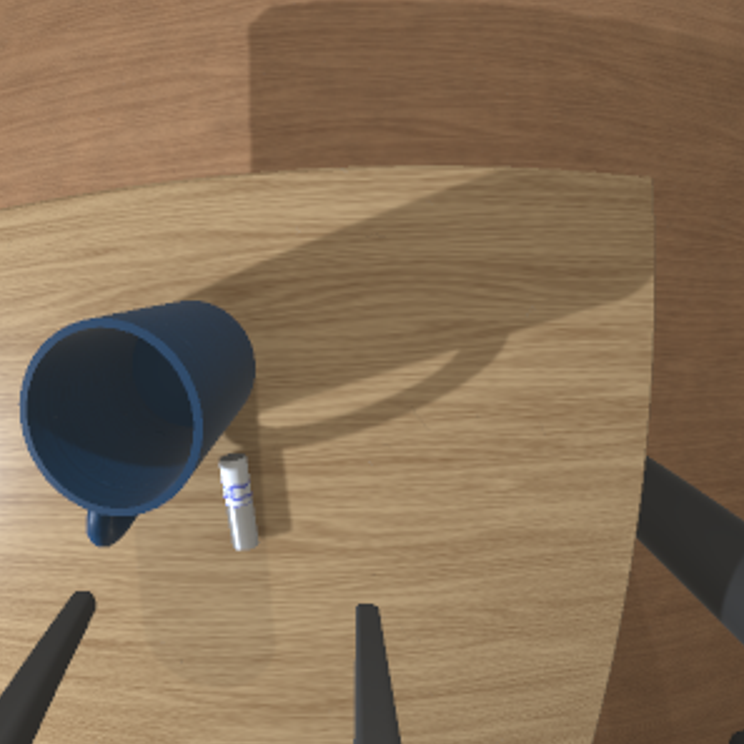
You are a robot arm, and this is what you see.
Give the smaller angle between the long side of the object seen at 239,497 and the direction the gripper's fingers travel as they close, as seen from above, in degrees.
86 degrees
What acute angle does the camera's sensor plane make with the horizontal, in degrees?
10 degrees
